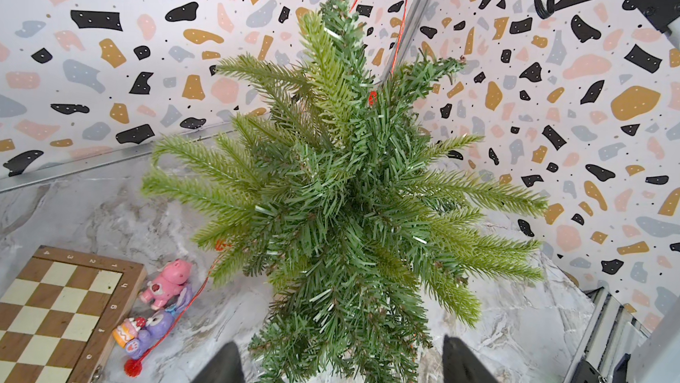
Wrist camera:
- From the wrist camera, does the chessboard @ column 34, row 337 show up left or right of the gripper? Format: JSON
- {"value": "left"}
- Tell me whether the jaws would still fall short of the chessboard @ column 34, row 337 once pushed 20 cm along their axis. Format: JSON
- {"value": false}
